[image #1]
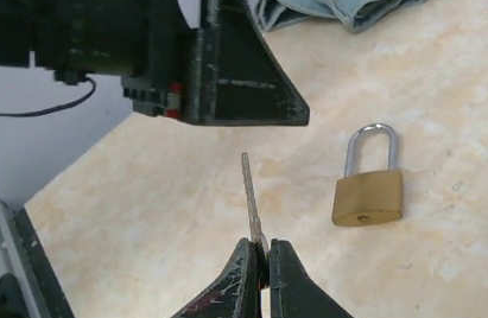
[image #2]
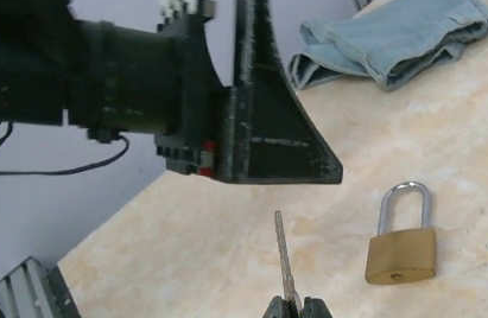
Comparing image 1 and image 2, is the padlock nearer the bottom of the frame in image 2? yes
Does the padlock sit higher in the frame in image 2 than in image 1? no
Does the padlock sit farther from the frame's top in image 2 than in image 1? yes
